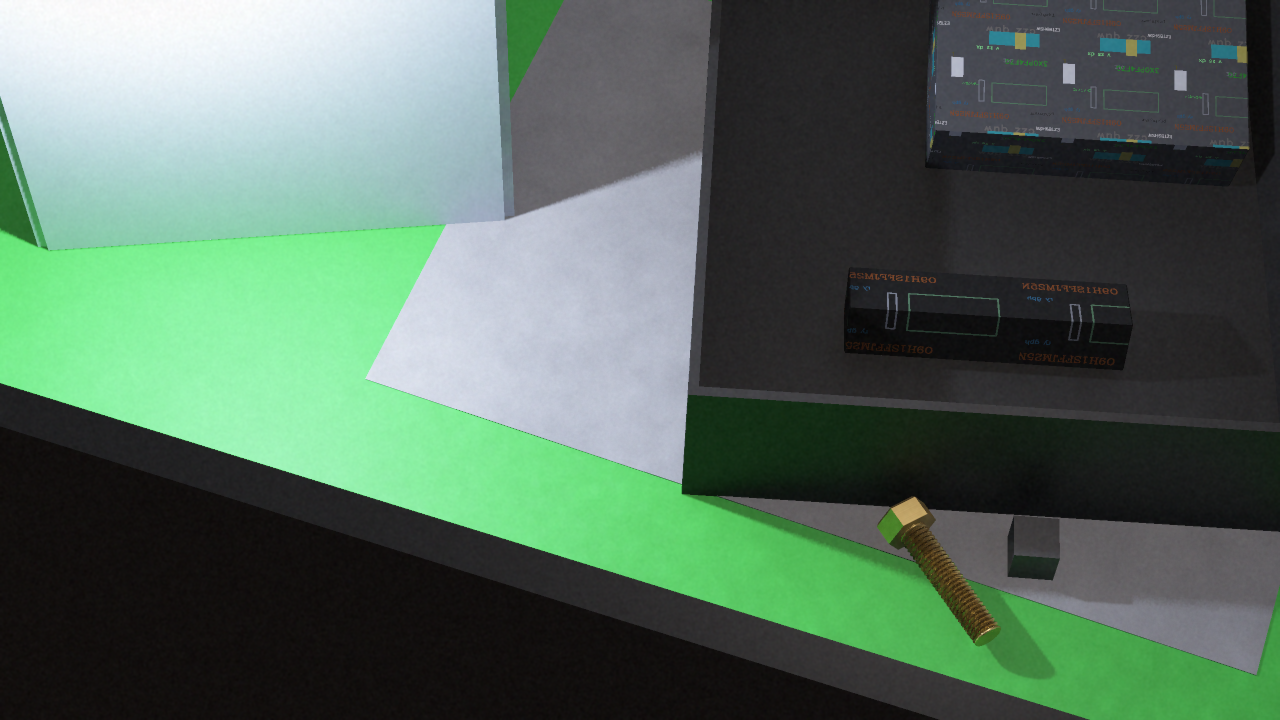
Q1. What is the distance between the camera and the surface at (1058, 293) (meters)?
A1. 1.62 meters.

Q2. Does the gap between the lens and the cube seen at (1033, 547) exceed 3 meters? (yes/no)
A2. No.

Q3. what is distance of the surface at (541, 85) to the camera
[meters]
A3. 1.77 meters.

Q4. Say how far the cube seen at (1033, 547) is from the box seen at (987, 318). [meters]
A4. 0.16 meters.

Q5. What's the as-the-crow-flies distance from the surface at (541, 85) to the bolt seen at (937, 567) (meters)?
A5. 0.48 meters.

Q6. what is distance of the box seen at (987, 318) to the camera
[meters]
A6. 1.60 meters.

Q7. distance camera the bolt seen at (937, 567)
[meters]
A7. 1.53 meters.

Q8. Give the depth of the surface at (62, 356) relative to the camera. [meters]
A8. 1.63 meters.

